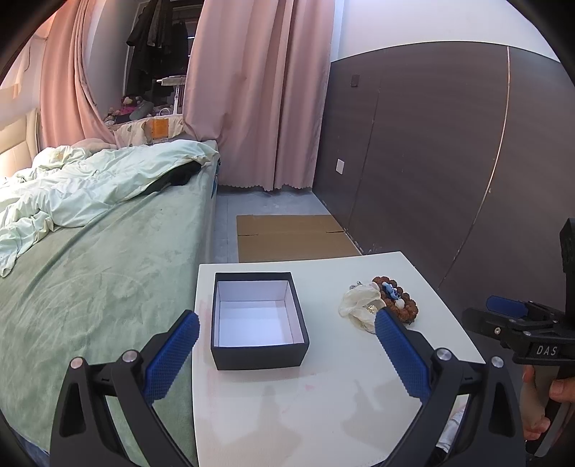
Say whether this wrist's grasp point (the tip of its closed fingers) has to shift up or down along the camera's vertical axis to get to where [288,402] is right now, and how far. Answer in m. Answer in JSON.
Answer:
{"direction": "down", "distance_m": 0.146}

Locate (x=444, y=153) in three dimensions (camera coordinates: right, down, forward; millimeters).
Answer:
(594, -350, 628)

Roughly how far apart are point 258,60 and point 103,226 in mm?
1441

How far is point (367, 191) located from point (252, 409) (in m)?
1.195

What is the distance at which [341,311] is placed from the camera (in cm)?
33.1

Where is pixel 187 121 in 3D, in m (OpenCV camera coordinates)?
(-0.664, -0.826, 1.185)

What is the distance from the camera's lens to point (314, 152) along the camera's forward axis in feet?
5.505

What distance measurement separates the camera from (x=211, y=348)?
0.198 metres

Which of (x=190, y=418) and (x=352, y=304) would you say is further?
(x=352, y=304)

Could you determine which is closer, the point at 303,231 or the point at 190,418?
the point at 190,418

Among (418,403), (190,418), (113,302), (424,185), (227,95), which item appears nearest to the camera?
(190,418)

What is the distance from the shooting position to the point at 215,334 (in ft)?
0.727

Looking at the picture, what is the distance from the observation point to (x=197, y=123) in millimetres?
1243

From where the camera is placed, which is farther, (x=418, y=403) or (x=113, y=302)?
(x=113, y=302)

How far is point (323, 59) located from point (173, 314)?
1.839 metres

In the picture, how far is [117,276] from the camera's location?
32.1 centimetres

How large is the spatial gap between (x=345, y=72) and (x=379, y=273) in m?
1.505

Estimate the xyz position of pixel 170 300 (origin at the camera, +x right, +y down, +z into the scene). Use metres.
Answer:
(-0.187, 0.087, 0.311)

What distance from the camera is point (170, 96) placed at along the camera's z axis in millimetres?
2114

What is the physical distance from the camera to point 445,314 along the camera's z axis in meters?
0.330

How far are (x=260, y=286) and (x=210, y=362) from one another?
5.09 inches

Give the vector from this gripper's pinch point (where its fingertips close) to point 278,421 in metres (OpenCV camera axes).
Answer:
(-0.010, 0.159, 0.056)

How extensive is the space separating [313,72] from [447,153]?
121.2 centimetres

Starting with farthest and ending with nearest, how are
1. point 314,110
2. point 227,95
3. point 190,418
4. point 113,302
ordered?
point 314,110 > point 227,95 > point 113,302 > point 190,418

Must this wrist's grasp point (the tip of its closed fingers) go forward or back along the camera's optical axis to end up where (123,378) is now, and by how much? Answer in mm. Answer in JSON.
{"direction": "back", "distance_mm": 82}

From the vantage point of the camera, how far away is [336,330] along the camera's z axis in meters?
0.304

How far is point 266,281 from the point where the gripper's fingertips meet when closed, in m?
0.182
